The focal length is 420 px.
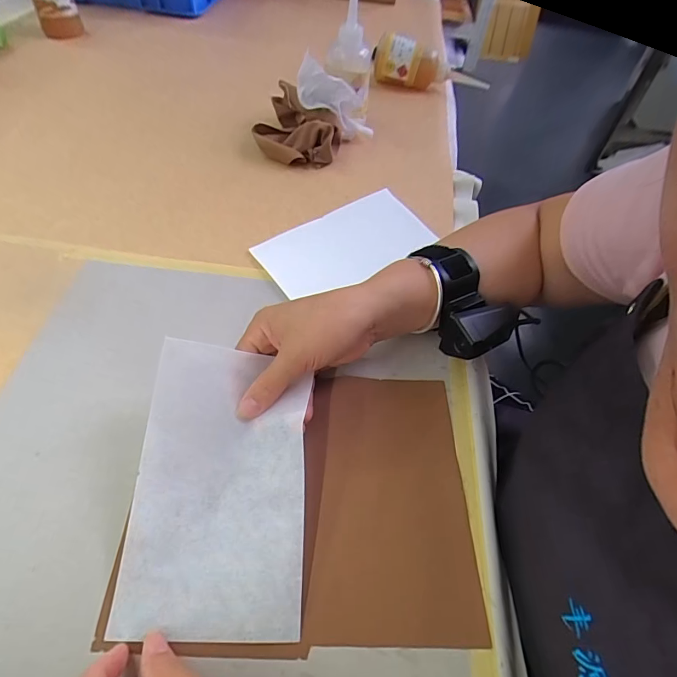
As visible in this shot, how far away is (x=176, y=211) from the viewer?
0.465 meters

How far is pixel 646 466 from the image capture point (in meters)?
0.115

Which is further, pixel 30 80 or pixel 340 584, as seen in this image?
pixel 30 80

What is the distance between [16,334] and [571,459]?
1.418 ft

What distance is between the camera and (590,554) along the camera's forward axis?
220mm

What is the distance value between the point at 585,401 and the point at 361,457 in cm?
14.9

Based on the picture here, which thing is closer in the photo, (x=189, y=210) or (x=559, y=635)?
(x=559, y=635)

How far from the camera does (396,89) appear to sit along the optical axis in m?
0.677

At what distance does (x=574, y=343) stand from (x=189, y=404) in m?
0.466

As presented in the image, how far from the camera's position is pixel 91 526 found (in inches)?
10.77

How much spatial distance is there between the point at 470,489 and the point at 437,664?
0.346 feet

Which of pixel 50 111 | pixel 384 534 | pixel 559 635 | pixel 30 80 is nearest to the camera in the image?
pixel 559 635

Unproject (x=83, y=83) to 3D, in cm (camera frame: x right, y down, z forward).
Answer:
(-36.7, -36.7, 60.6)

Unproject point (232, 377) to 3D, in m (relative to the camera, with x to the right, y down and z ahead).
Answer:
(-0.077, 0.028, 0.304)

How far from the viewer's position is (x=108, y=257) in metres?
0.416

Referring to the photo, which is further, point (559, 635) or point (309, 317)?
point (309, 317)

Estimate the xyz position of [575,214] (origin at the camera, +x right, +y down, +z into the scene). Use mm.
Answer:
(188, -98, 333)

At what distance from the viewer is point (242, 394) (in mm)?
306

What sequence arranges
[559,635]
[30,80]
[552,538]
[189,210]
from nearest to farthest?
[559,635] → [552,538] → [189,210] → [30,80]

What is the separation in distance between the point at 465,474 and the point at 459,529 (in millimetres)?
39

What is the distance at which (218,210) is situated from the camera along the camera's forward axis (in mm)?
467

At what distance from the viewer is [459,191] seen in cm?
51.7

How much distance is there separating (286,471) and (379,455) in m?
0.070
